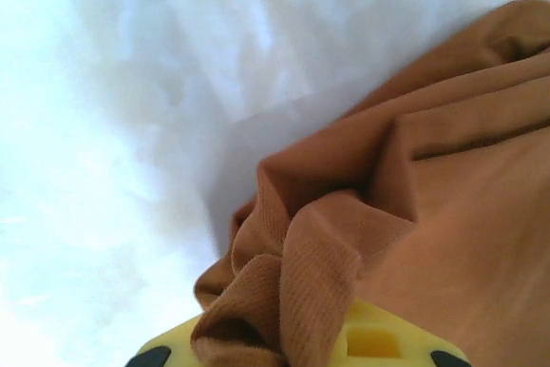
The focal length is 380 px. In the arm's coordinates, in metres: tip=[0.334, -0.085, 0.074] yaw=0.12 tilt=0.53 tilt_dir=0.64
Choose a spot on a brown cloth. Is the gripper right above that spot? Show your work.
Brown cloth: pixel (480, 145)
Going straight down, the gripper lands at: (235, 235)
Gap right in the picture ≈ 0.113 m
Gap up in the picture ≈ 0.030 m
Picture right, in the arm's axes = (cos(yaw), sin(yaw)) = (cos(0.12), sin(0.12)) = (0.993, 0.120)
Picture up, in the arm's axes = (-sin(yaw), cos(yaw)) = (-0.120, 0.993)
Move = gap right × picture right + gap up × picture up = 0.113 × (0.993, 0.120) + 0.030 × (-0.120, 0.993) = (0.109, 0.043) m
Target = tip + move = (0.334, -0.085) + (0.109, 0.043) = (0.443, -0.042) m
Distance to move = √(0.109² + 0.043²) = 0.117 m
Lined up (within 0.02 m)? 0.117 ≥ 0.02, so no
